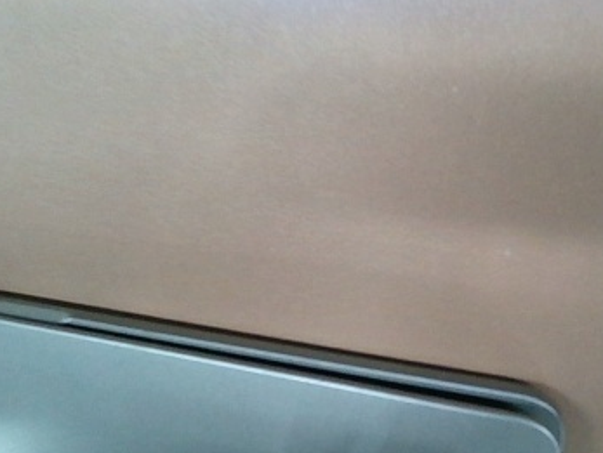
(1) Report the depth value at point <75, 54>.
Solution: It's about 16.9cm away.
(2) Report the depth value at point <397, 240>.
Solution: It's about 15.5cm away.
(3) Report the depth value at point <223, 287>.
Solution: It's about 17.3cm away.
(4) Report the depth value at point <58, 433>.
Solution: It's about 19.4cm away.
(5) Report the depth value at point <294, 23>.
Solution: It's about 15.0cm away.
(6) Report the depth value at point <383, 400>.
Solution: It's about 15.7cm away.
